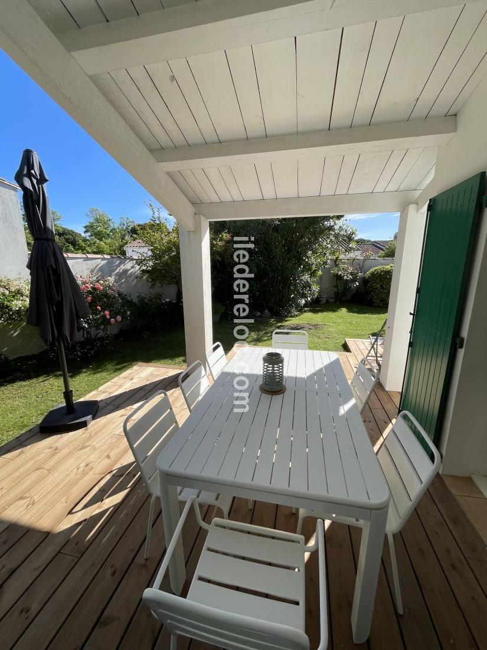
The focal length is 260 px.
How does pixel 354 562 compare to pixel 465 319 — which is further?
pixel 465 319

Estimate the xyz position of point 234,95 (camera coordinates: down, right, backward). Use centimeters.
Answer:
(-147, -6, -168)

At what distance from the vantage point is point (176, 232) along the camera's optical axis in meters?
5.86

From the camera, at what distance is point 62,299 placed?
7.98 feet

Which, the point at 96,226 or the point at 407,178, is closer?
the point at 407,178

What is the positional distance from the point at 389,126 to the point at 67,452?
12.1ft

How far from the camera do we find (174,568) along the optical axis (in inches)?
49.2

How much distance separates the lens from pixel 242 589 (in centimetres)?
140

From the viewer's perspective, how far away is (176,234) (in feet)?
19.2

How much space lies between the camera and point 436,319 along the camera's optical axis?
7.08 ft

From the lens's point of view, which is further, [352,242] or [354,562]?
[352,242]

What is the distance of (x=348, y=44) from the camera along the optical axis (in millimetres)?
1336

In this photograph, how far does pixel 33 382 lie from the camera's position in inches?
146

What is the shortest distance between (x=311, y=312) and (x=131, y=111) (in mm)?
7114

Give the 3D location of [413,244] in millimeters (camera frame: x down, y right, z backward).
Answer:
(-933, 1983, -3039)

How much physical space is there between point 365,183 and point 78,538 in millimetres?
3821

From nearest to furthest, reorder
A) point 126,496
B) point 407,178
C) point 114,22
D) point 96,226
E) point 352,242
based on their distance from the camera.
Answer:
point 114,22, point 126,496, point 407,178, point 352,242, point 96,226

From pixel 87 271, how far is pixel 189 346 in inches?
130

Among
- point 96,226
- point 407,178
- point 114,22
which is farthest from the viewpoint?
point 96,226

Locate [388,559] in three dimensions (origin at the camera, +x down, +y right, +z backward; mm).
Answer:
(1324, 821, -1474)

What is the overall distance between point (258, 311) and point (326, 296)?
308 centimetres

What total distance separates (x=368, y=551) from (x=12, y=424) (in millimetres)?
3376

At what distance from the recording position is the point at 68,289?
8.13ft
